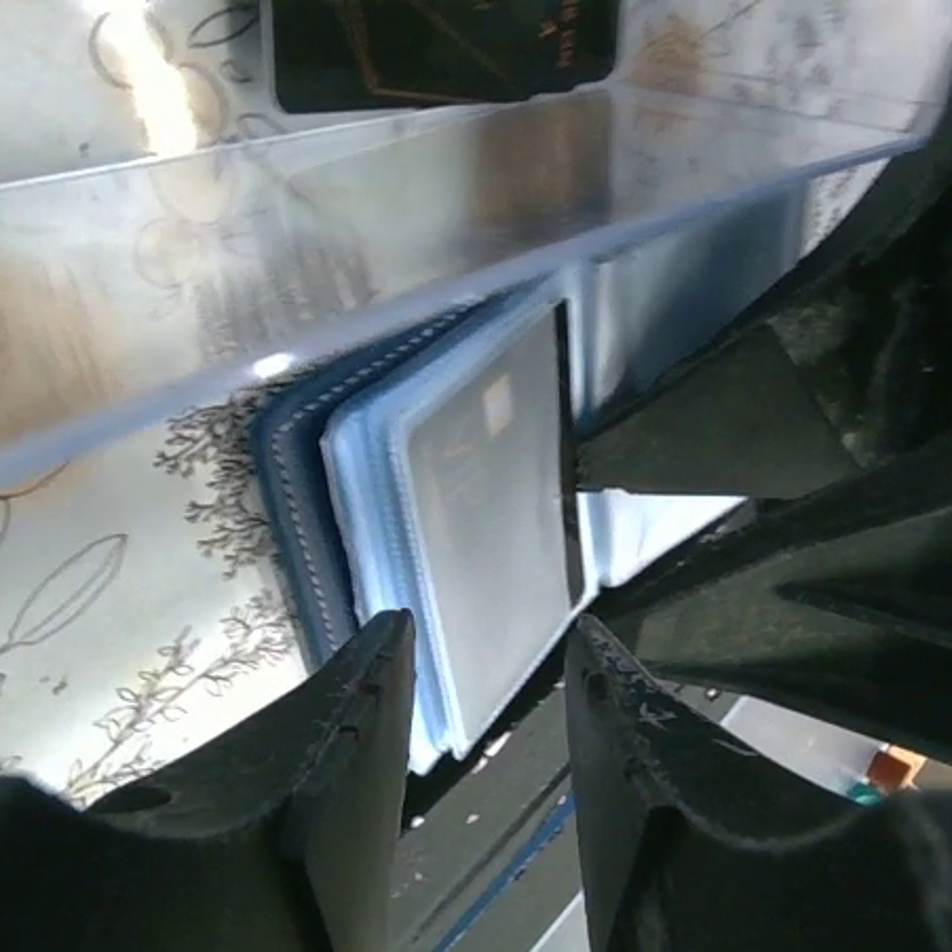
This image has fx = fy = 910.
Query: how far is the thin credit card off the gripper centerline, left or right? Report lengths in cm.
Result: left 1.6 cm
Query: Would the gripper still be short of the thin credit card after advancing 3 cm in the direction it points? Write 1 for yes and 0 for no.
Result: 1
